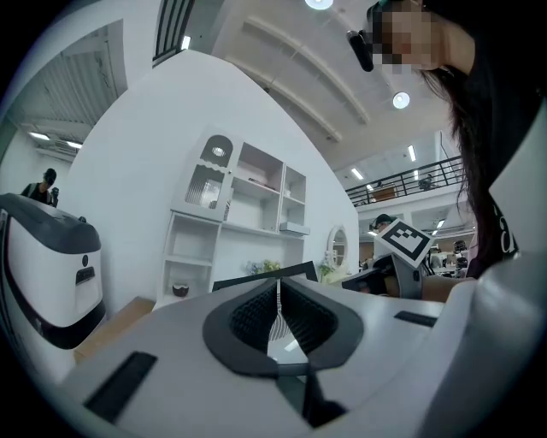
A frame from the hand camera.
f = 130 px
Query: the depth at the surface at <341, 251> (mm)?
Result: 1897
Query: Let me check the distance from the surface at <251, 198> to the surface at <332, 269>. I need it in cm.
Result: 129.4
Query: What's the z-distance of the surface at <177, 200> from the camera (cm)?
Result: 61.3
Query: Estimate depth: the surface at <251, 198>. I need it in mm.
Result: 1165
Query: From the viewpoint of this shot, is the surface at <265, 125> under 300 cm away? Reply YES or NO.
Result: YES
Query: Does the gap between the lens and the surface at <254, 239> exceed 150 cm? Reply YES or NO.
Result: NO
